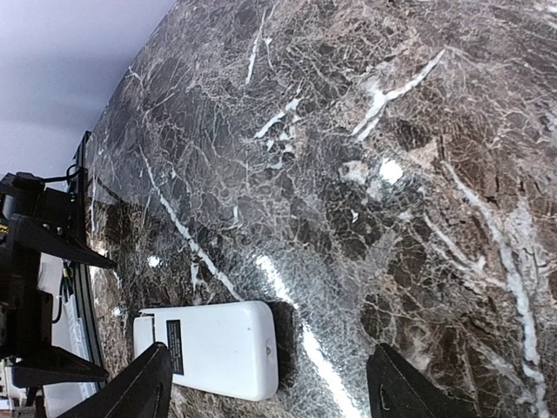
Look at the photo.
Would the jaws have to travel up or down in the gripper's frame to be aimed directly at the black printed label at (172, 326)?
Down.
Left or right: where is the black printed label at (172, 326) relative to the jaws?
Left.
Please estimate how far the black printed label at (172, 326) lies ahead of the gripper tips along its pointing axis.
Approx. 67 mm.
